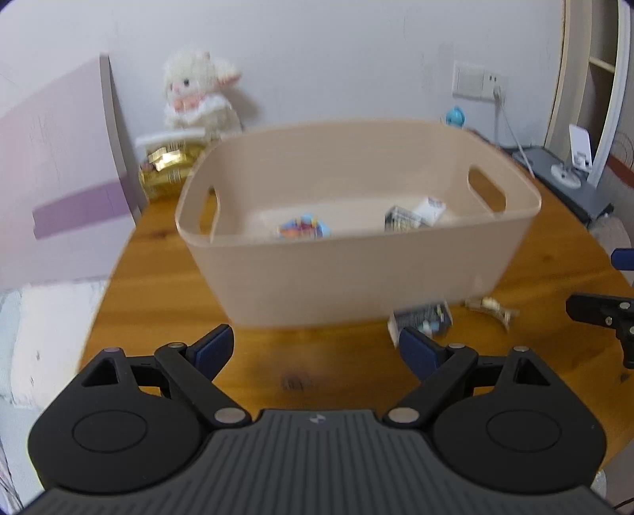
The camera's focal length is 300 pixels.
[request] So how far away from us is the point at 455,130 in this picture?
(1) 30.6 cm
(2) 66.6 cm
(3) 14.1 cm
(4) 144.8 cm
[reply] 1
[request] So how far away from us is the point at 437,149 in this picture?
(1) 33.6 cm
(2) 13.3 cm
(3) 21.1 cm
(4) 53.3 cm
[reply] 1
[request] Find the depth of the point at 478,180.
(1) 44.3 cm
(2) 89.0 cm
(3) 179.0 cm
[reply] 1
[request] Between the point at 114,232 and the point at 506,188, which is further from where the shot was taken?
(1) the point at 114,232
(2) the point at 506,188
[reply] 1
[request] What's the distance to the point at 398,200 from the camera position?
(1) 38.3 cm
(2) 65.7 cm
[reply] 1
